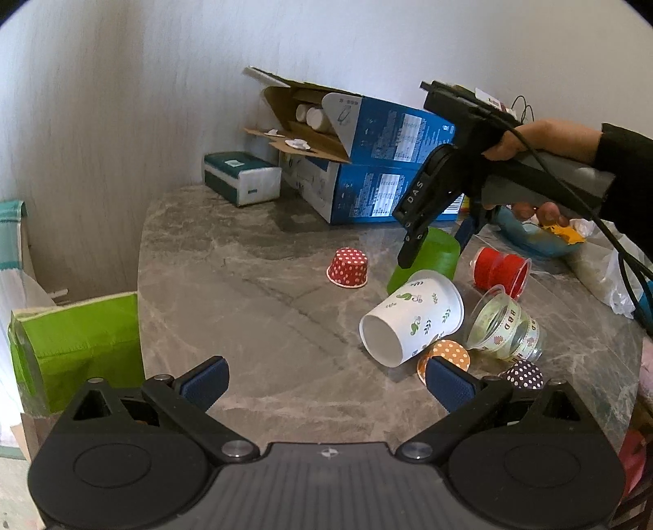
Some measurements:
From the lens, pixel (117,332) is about 27.7 centimeters away.
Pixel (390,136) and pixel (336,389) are 35.3 centimeters apart.
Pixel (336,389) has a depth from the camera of 23.7 centimeters.
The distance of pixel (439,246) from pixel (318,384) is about 17.7 centimeters.
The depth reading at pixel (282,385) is 23.1 centimeters.
